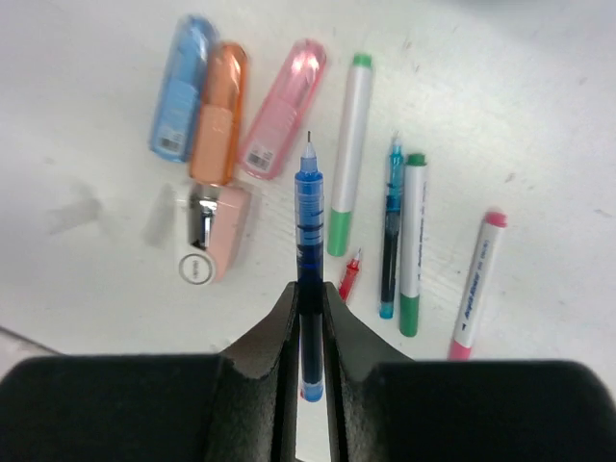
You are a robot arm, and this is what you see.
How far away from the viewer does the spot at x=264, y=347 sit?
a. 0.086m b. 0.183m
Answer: a
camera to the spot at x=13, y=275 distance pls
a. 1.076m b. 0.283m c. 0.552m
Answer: b
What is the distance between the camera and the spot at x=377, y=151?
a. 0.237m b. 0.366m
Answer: a
